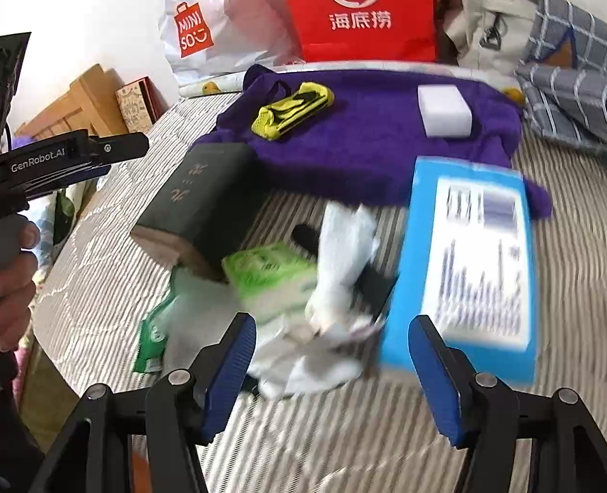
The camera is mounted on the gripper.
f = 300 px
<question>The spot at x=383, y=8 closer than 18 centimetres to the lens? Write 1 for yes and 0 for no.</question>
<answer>0</answer>
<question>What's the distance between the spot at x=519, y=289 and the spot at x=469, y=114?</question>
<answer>20.5 centimetres.</answer>
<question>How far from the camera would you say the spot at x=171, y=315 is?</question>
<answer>23.7 centimetres.</answer>
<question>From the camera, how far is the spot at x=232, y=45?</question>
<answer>41.2 centimetres.</answer>
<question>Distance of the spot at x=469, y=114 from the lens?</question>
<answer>25.2 centimetres.</answer>
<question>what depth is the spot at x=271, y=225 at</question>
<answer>28.4 centimetres.</answer>
